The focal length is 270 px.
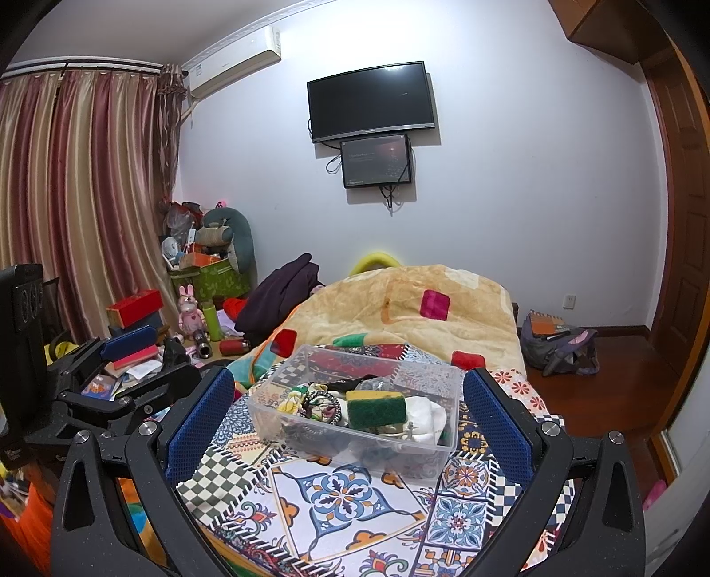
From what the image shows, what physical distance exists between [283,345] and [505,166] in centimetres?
146.1

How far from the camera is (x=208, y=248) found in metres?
1.820

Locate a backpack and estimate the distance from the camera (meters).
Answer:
(559, 346), 1.065 meters

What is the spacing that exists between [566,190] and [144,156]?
293.7cm

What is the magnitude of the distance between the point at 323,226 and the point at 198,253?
2.777 ft

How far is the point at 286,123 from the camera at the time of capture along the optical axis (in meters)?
1.550

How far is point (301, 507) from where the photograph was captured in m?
0.239

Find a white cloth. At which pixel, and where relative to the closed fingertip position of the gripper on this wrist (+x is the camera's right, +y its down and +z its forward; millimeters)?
(424, 417), offset (87, 104, 153)

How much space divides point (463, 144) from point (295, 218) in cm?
116.8

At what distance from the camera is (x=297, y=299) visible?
3.324 feet

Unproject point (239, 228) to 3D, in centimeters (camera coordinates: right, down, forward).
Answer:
(-76.0, -46.9, 181.0)

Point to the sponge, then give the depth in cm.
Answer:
(376, 409), 27.6 cm

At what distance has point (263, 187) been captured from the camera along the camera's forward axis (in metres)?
1.765

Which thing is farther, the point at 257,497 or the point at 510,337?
the point at 510,337

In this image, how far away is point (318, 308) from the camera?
0.930m

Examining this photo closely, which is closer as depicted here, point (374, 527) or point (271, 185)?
point (374, 527)

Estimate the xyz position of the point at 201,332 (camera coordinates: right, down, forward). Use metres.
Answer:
(-0.673, 0.174, 1.135)

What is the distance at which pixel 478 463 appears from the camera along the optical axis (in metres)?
0.279

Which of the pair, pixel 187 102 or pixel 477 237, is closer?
pixel 477 237

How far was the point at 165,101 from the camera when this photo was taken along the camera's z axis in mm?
1483
